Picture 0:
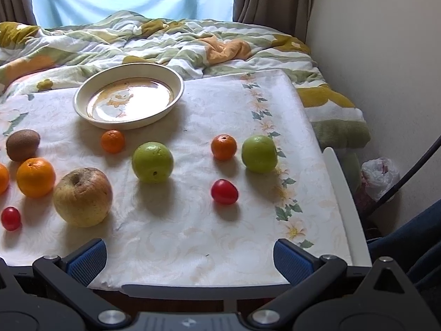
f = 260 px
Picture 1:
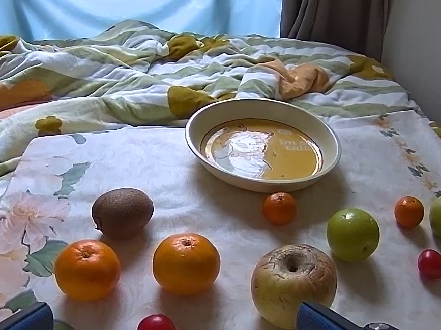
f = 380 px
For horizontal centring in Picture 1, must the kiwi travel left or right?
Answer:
Right
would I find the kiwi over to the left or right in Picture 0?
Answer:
Left
